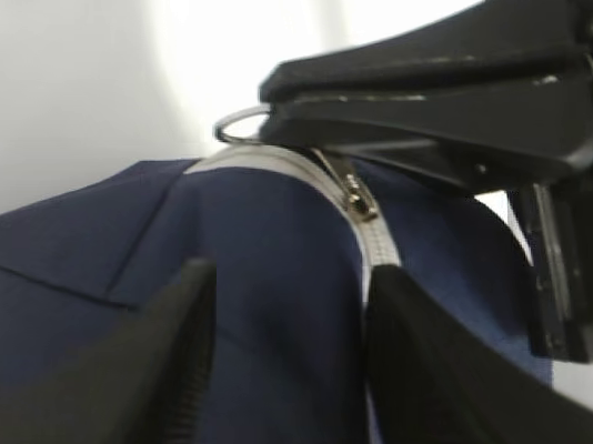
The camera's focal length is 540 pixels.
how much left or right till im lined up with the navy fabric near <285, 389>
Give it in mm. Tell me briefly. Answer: I'd say 3 millimeters left.
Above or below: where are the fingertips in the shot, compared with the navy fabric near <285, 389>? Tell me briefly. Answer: The fingertips appear above the navy fabric near <285, 389> in the shot.
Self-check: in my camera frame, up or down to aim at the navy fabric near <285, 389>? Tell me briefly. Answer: Down, toward the navy fabric near <285, 389>.
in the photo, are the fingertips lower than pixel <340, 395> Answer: No.
